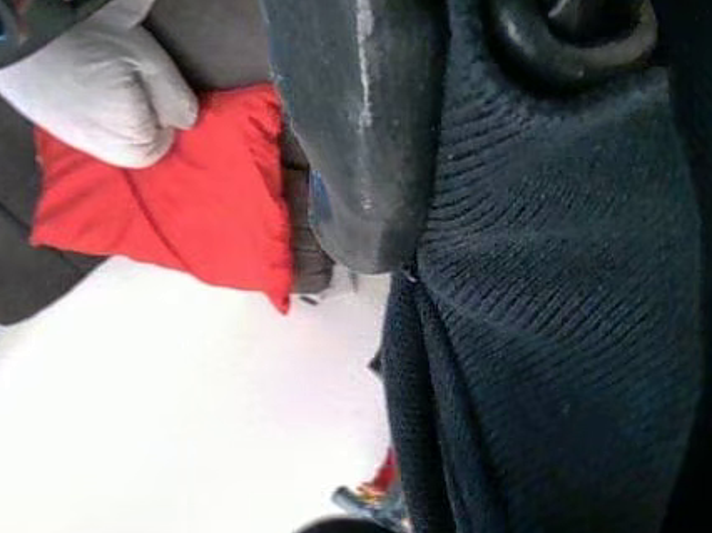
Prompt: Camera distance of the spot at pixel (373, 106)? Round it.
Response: 6 centimeters

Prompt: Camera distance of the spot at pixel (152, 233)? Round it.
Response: 108 centimeters

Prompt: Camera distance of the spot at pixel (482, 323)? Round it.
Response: 7 centimeters

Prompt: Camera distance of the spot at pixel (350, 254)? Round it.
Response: 8 centimeters

